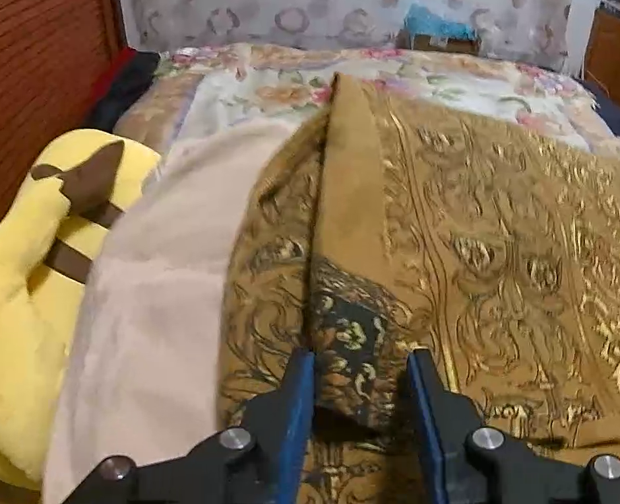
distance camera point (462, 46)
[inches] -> About 59 in.
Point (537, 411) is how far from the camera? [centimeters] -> The camera is 12 cm from point (537, 411).
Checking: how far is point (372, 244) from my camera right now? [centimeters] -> Estimated at 14 cm.
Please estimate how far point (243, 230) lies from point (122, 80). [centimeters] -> approx 92 cm
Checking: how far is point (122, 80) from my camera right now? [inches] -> Somewhere near 34 in.
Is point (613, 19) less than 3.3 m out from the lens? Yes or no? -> Yes.
